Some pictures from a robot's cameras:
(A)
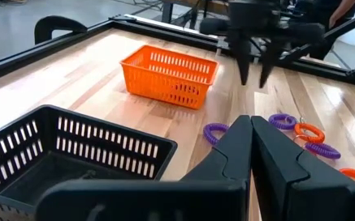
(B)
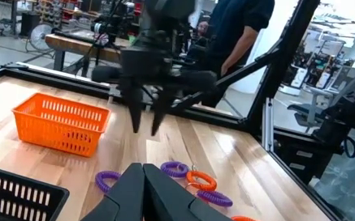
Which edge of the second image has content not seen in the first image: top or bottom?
top
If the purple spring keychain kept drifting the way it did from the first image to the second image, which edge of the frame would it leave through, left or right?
left
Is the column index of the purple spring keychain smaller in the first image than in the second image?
no
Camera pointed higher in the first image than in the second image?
no
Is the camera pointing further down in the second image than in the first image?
no
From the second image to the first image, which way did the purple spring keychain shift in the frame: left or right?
right
